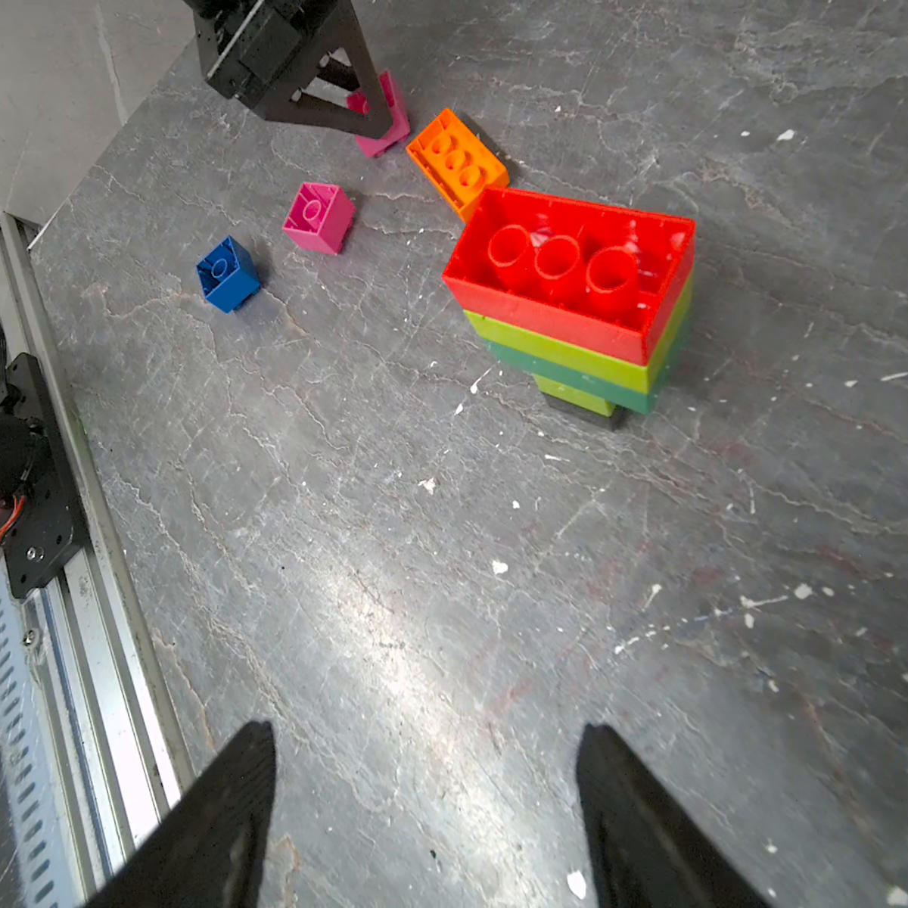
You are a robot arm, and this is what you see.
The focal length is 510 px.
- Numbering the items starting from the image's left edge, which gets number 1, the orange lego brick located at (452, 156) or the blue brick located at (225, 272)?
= the blue brick
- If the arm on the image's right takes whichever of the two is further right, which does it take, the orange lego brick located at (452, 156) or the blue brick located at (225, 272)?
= the orange lego brick
